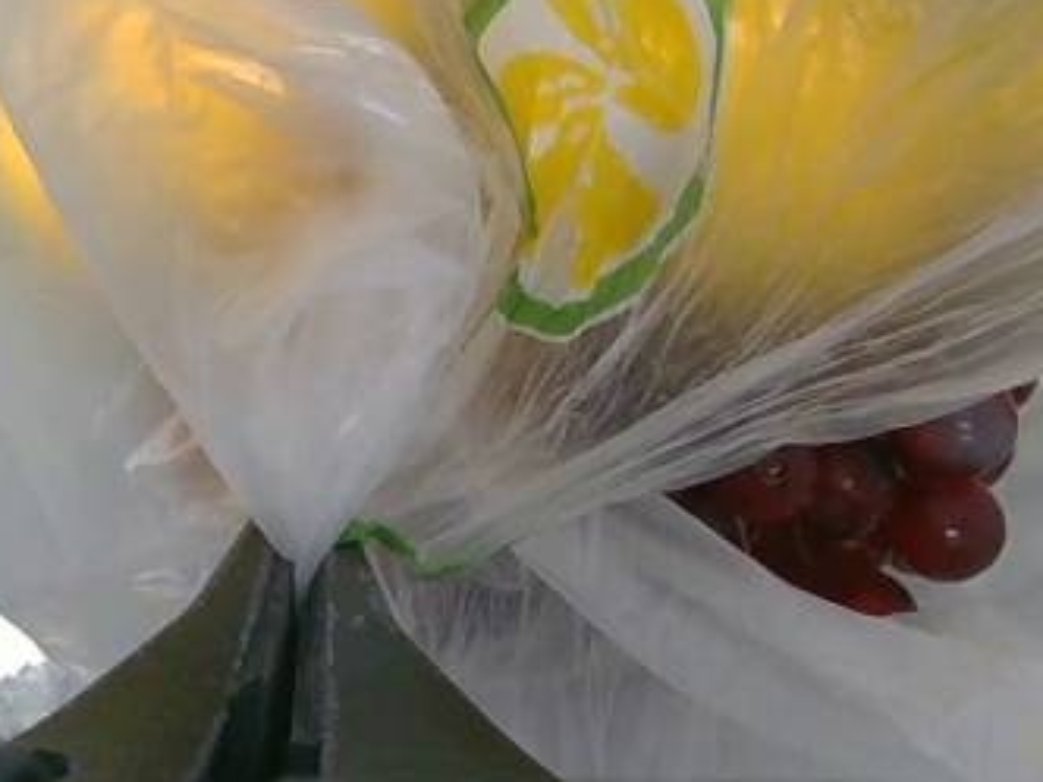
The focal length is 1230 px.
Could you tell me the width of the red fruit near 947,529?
2.3 centimeters
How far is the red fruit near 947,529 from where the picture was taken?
24.2 centimeters
